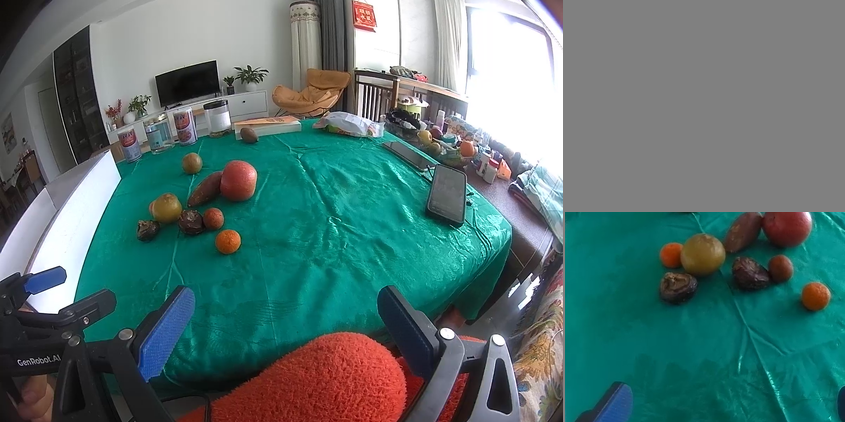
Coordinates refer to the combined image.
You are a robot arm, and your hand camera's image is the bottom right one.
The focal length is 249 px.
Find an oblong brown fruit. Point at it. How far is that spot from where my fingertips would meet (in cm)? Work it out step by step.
Where the fingertips would meet: pixel (733, 378), depth ≈ 13.1 cm
Oblong brown fruit: pixel (743, 231), depth ≈ 31.0 cm
Ahead = object depth − fingertip depth = 31.0 − 13.1 = 17.9 cm
Right of the fingertips ≈ 1.3 cm
Down from the fingertips ≈ -14.2 cm
Distance = √(ahead² + right² + down²) = √(17.9² + 1.3² + (-14.2)²) = 22.9 cm
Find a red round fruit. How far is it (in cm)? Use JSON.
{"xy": [787, 223], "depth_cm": 29.6}
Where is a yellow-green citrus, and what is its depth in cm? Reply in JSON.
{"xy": [703, 255], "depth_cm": 26.3}
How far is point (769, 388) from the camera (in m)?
0.205
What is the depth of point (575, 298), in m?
0.268
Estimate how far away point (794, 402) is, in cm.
19.7
